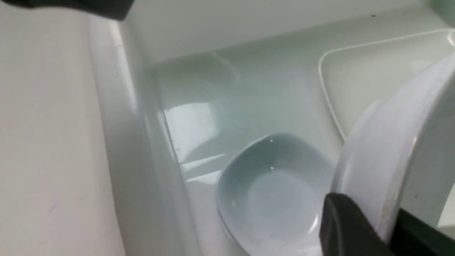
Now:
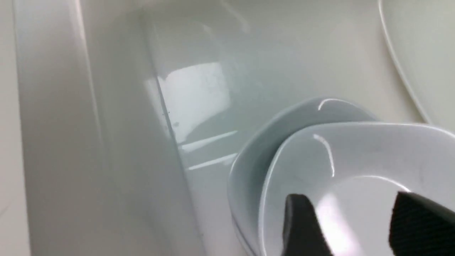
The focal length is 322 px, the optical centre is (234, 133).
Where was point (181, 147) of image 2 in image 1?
[182, 165]
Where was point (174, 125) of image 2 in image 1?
[177, 150]
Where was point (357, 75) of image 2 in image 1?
[306, 115]
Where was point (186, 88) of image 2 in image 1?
[185, 123]
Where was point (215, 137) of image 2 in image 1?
[206, 158]
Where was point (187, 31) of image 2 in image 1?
[186, 82]
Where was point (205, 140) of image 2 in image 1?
[198, 160]
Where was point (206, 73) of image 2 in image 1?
[200, 112]
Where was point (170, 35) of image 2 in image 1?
[174, 85]
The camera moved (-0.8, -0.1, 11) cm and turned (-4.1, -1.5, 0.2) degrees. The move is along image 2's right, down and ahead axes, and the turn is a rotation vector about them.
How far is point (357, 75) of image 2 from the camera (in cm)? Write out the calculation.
Match in image 1: (306, 115)
Lens distortion: small
Corrected for the turn = (306, 115) rotated by (4.1, 1.5, -0.2) degrees = (315, 91)
Shift in x = 315 - 357 = -42 px
Pixels from centre = 315 - 234 = 81 px
Depth = (focal length × move right - pixels from centre × move ahead) / shift = (322 × (-0.8) - 81 × 11) / (-42) = (-257.6 - 891) / (-42) = -1148.6 / (-42) = 27.3 cm
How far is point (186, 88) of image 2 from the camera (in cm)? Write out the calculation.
Match in image 1: (185, 123)
Lens distortion: small
Corrected for the turn = (185, 123) rotated by (4.1, 1.5, -0.2) degrees = (193, 100)
Shift in y = 100 - 88 = 12 px
Pixels from centre = 100 - 133 = -33 px
Depth = (focal length × move down - pixels from centre × move ahead) / shift = (322 × (-0.1) - (-33) × 11) / 12 = (-32.2 - (-363)) / 12 = 330.8 / 12 = 27.6 cm
